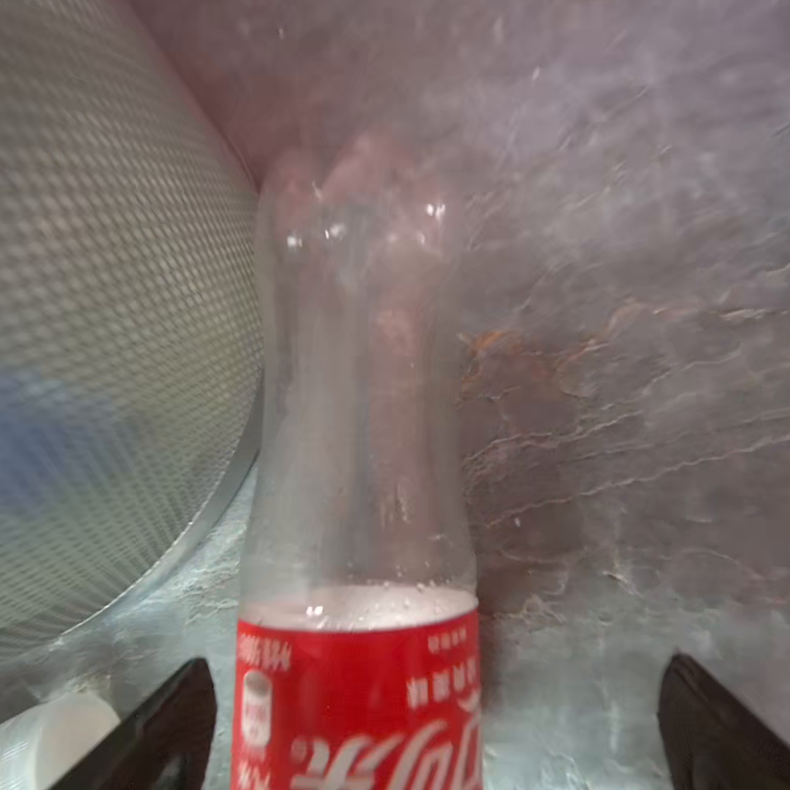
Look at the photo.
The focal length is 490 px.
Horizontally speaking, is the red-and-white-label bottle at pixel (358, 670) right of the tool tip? Nope
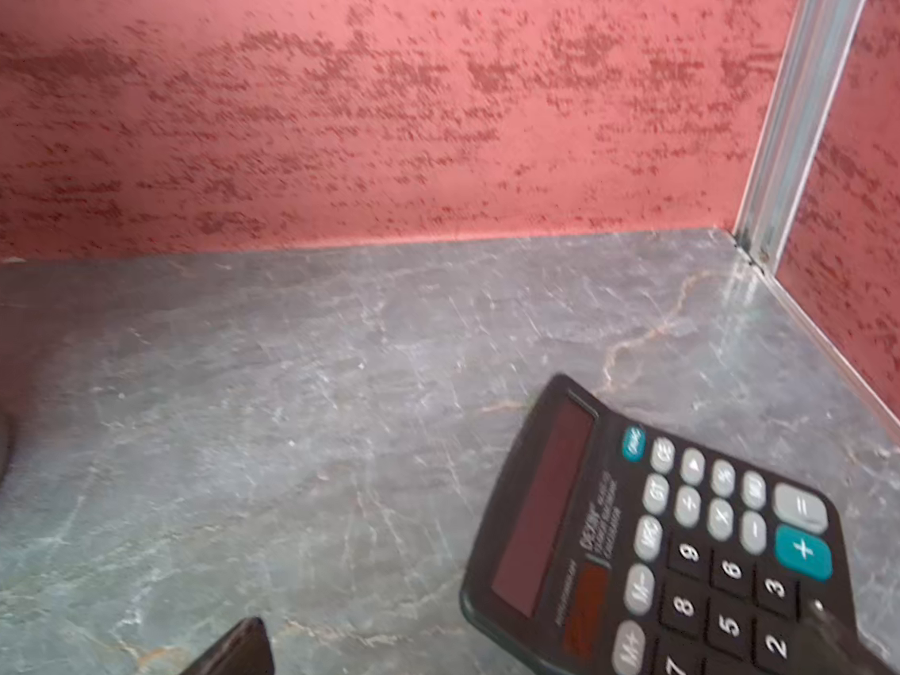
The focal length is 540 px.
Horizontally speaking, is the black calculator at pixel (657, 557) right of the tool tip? Yep
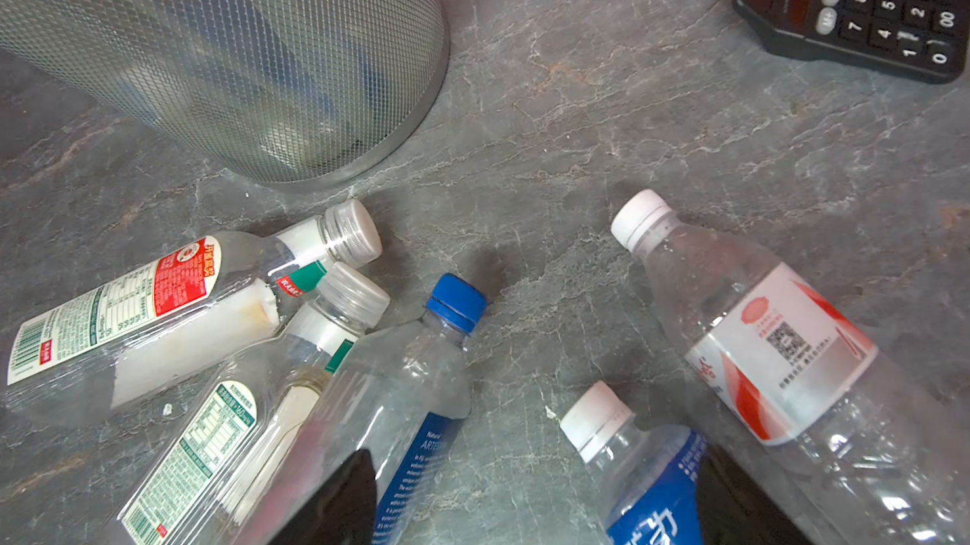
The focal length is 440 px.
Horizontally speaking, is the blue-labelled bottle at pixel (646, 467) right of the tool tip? Yep
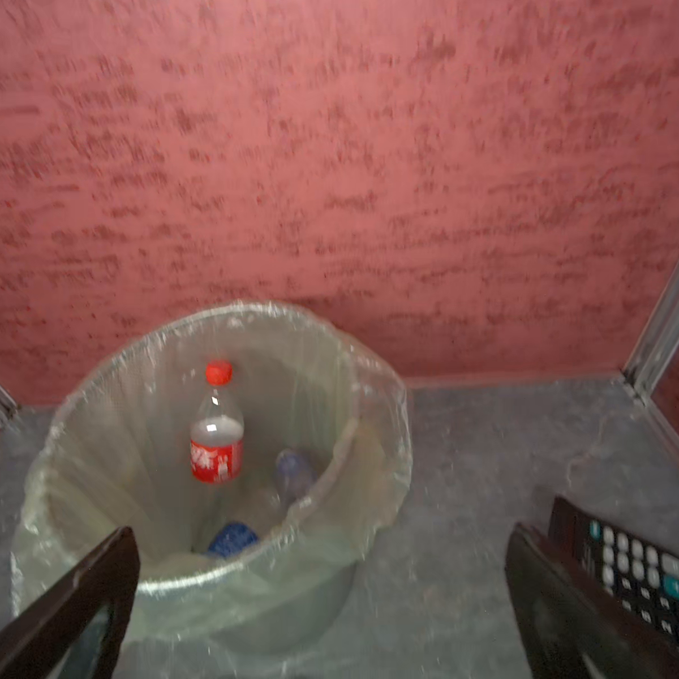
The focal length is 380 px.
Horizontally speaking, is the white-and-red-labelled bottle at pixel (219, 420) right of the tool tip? Nope
